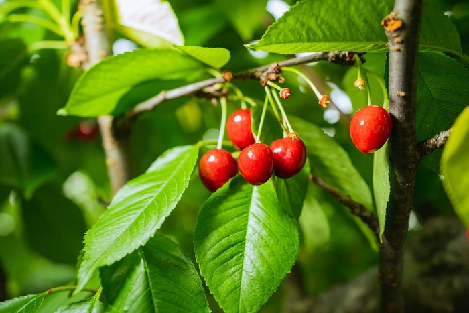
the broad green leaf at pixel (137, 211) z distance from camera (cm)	25
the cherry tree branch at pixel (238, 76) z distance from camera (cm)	29
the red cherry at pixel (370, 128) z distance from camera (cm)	22
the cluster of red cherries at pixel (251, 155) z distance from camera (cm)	24
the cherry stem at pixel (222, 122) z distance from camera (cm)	29
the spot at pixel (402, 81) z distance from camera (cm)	22
